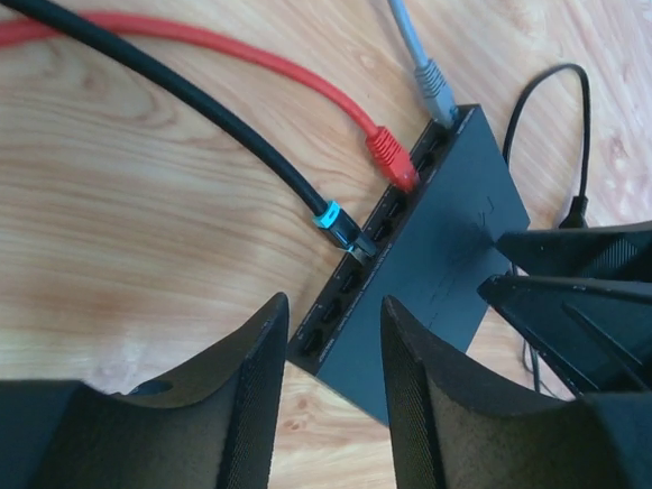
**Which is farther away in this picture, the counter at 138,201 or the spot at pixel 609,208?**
the spot at pixel 609,208

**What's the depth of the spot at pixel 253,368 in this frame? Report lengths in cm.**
8.7 cm

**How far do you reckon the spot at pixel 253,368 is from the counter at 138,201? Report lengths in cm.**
8.5 cm

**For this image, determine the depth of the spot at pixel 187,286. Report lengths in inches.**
6.4 in

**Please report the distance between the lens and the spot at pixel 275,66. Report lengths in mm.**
164 mm

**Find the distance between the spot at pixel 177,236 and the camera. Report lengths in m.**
0.157 m

